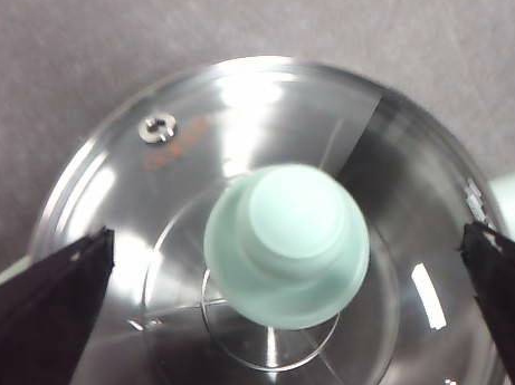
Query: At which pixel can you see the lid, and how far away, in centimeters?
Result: <260, 140>, 20.3 cm
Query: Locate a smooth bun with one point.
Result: There isn't a smooth bun in this view.
